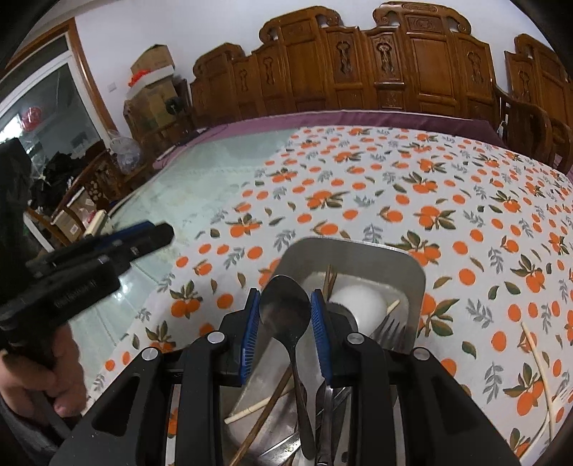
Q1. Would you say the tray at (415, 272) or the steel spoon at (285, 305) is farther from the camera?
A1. The tray

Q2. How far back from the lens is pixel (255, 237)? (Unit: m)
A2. About 0.302 meters

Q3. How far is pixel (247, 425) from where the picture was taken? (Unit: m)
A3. About 0.140 meters

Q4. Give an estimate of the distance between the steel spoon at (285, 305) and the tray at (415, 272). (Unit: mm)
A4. About 112 millimeters

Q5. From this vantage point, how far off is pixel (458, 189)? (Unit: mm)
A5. About 257 millimeters

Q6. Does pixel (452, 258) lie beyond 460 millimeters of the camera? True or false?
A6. False

